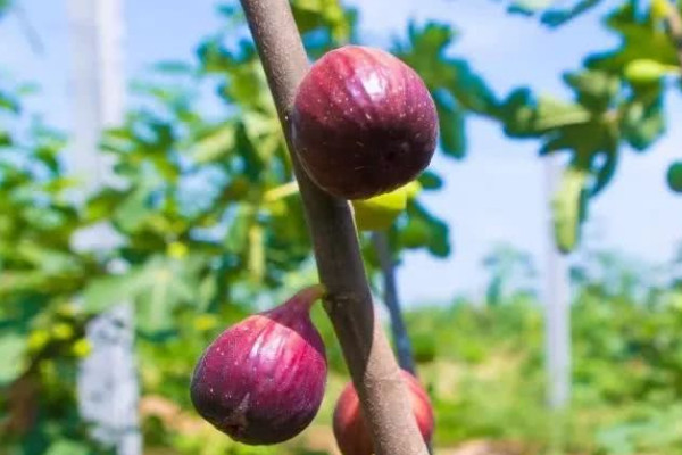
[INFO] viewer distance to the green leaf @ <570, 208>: 2.02m
